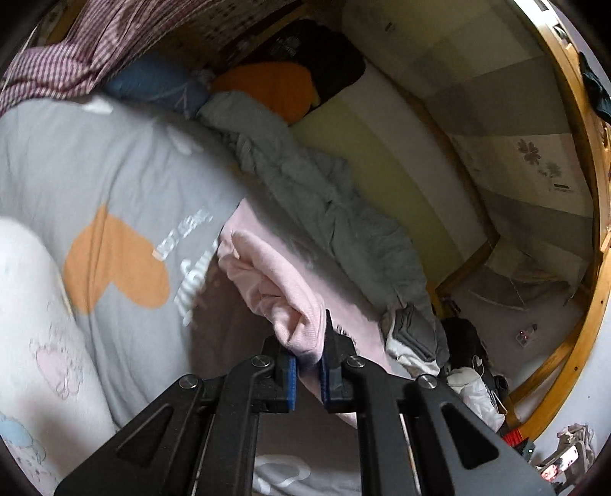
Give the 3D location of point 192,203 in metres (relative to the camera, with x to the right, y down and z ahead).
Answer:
(-0.169, -0.082, 0.321)

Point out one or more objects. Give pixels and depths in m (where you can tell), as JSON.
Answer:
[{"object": "pink garment", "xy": [290, 305]}, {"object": "grey heart-print blanket", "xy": [115, 183], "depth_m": 0.197}]

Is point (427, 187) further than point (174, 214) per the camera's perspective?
Yes

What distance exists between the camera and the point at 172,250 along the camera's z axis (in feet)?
0.756

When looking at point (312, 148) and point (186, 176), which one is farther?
point (312, 148)

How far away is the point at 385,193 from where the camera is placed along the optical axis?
1.252 meters

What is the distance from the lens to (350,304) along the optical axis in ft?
1.979

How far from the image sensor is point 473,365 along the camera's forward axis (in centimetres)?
71.6

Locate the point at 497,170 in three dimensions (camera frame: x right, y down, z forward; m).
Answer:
(0.868, -0.391, 0.742)

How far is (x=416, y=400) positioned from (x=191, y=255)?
0.259 metres

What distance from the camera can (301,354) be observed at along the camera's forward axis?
0.290 feet

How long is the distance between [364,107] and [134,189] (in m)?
1.226

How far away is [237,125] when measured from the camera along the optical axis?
0.659m

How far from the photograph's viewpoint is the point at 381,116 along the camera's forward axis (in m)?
1.074

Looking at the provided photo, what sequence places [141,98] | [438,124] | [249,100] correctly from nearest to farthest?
[141,98] → [249,100] → [438,124]

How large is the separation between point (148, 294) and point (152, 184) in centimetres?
16.9

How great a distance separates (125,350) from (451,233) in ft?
5.527

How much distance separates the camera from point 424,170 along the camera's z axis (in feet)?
3.930
